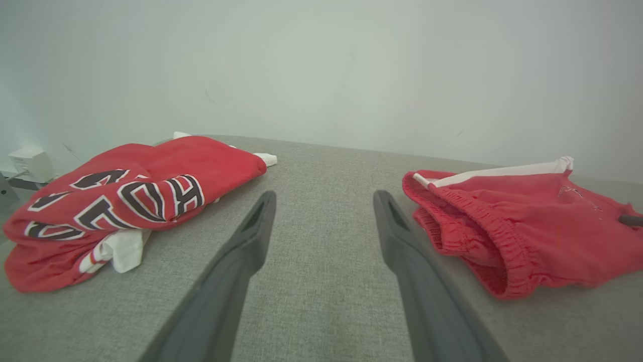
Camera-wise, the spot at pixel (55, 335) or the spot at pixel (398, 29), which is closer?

the spot at pixel (55, 335)

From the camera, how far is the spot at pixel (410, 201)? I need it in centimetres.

around 27.0 centimetres

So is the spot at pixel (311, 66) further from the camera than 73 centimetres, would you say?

no

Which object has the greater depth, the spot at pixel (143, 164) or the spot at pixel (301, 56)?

the spot at pixel (301, 56)

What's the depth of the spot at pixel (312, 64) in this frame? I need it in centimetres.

around 49.8 centimetres

